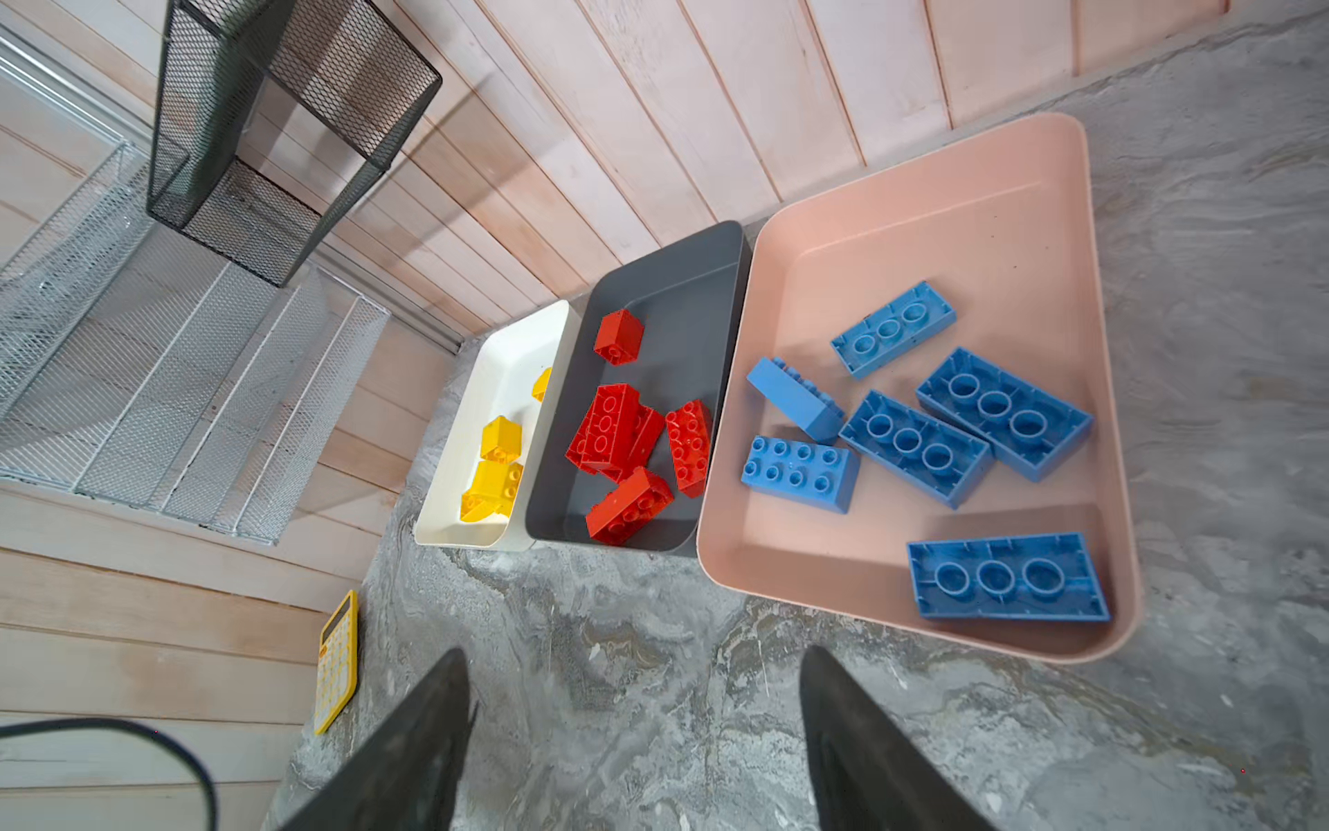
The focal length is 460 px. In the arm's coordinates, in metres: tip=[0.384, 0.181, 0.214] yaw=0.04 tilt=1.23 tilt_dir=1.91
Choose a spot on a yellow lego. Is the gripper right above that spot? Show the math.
Yellow lego: pixel (500, 440)
Going straight down, the gripper lands at: (899, 732)
Error right in the image: about -0.316 m
Error up in the image: about 0.269 m
Image right, in the arm's axes = (cos(yaw), sin(yaw)) = (cos(0.04), sin(0.04)) = (0.999, 0.040)
Image up, in the arm's axes = (-sin(yaw), cos(yaw)) = (-0.040, 0.999)
Move = error right * image right + error up * image up = -0.316 * (0.999, 0.040) + 0.269 * (-0.040, 0.999) = (-0.326, 0.256) m
New position = tip + move = (0.384, 0.181) + (-0.326, 0.256) = (0.058, 0.437) m
Length of the move = sqrt((-0.326)^2 + 0.256^2) = 0.415 m
Lined up (within 0.02 m)? 0.415 >= 0.02, so no
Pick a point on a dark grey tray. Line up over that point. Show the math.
Dark grey tray: pixel (685, 284)
Going straight down, the gripper lands at: (899, 732)
Error right in the image: about -0.079 m
Error up in the image: about 0.356 m
Image right, in the arm's axes = (cos(yaw), sin(yaw)) = (cos(0.04), sin(0.04)) = (0.999, 0.040)
Image up, in the arm's axes = (-sin(yaw), cos(yaw)) = (-0.040, 0.999)
Move = error right * image right + error up * image up = -0.079 * (0.999, 0.040) + 0.356 * (-0.040, 0.999) = (-0.093, 0.352) m
New position = tip + move = (0.384, 0.181) + (-0.093, 0.352) = (0.291, 0.533) m
Length of the move = sqrt((-0.093)^2 + 0.352^2) = 0.364 m
Lined up before moving (within 0.02 m)? 0.364 >= 0.02, so no
